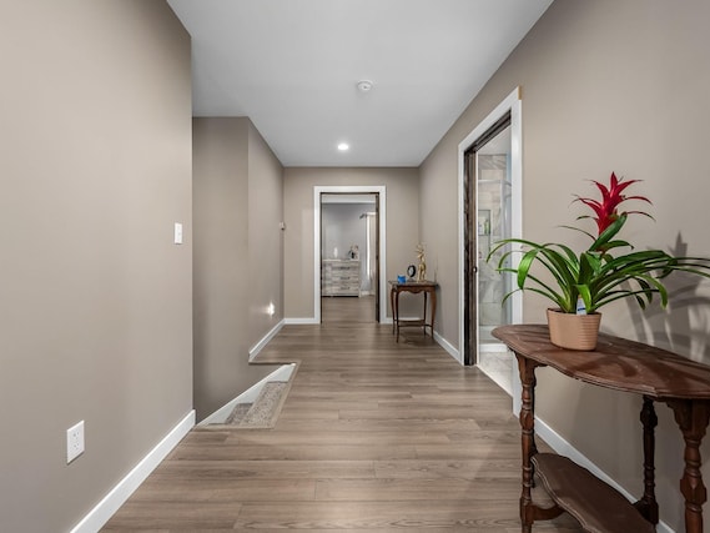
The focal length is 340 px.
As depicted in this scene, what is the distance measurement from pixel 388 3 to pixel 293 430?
98.5 inches

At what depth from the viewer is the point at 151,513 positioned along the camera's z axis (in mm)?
1403

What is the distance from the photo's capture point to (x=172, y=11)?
1927mm

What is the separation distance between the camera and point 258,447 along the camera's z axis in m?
1.88

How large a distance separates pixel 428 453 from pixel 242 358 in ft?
7.25

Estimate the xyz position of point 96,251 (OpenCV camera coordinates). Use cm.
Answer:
(-101, -6, 133)

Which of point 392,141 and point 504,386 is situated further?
point 392,141

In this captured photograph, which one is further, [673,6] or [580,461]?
[580,461]

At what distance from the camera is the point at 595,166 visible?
1.54 metres

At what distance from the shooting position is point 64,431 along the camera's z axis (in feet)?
3.84

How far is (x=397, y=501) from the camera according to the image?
1.46 metres

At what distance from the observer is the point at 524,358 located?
124 cm

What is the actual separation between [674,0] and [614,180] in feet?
2.12

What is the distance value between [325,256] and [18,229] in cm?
912

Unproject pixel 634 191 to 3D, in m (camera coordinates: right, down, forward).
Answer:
(1.11, -0.30, 1.33)

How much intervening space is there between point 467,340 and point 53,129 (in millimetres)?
3245

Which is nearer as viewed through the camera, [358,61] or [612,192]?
[612,192]

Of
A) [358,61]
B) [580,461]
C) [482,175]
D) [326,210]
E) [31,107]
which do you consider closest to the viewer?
[31,107]

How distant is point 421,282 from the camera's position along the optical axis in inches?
168

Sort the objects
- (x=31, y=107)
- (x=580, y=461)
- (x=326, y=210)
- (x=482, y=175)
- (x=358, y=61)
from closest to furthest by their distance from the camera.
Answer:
1. (x=31, y=107)
2. (x=580, y=461)
3. (x=358, y=61)
4. (x=482, y=175)
5. (x=326, y=210)

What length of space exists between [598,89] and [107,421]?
256 cm

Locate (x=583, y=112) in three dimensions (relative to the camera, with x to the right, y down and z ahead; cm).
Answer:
(110, -74, 162)

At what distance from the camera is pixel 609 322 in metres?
1.46
